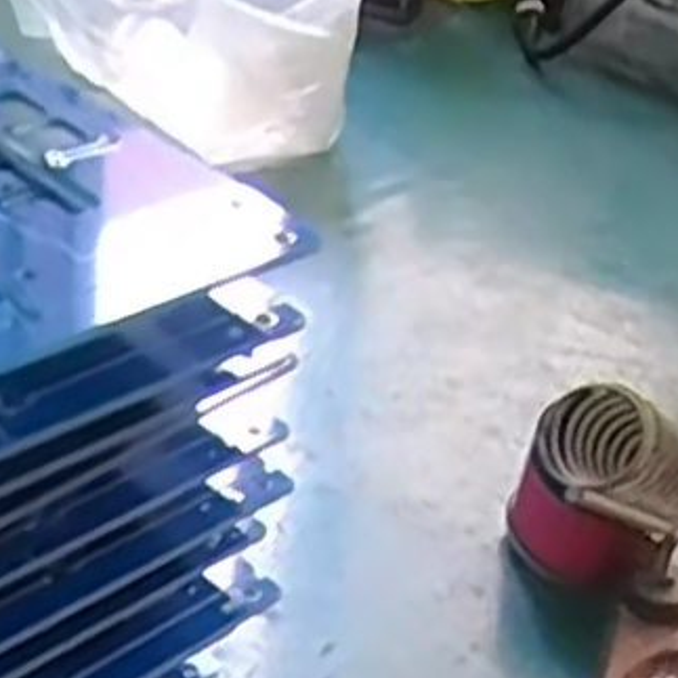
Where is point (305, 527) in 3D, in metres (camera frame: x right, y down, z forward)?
(-0.012, 0.065, 0.465)

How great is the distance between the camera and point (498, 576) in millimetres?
454

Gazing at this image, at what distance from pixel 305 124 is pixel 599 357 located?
21.3 centimetres

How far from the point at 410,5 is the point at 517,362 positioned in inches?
15.61

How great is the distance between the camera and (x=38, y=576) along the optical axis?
0.613 ft

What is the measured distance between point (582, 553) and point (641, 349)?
0.521 ft

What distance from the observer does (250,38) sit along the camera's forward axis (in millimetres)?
657

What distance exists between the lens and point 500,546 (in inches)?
18.25

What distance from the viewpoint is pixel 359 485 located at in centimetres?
49.1

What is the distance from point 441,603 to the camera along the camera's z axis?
1.458 feet

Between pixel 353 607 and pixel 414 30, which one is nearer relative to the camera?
pixel 353 607

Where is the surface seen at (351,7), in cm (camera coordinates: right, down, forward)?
(0.6, -16.9, 68.3)

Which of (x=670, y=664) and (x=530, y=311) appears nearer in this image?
(x=670, y=664)

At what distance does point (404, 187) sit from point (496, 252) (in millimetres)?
72

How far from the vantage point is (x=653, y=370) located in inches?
22.55

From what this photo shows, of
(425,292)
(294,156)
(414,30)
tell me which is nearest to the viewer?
(425,292)

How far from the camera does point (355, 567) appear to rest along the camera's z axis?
1.489 ft

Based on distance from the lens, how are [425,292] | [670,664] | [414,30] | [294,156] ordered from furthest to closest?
[414,30]
[294,156]
[425,292]
[670,664]

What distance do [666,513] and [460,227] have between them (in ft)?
0.964

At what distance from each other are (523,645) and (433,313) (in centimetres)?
18.5

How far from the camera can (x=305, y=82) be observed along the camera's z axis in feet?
2.236

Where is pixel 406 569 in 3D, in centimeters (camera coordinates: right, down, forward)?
(2.3, 7.8, 45.6)
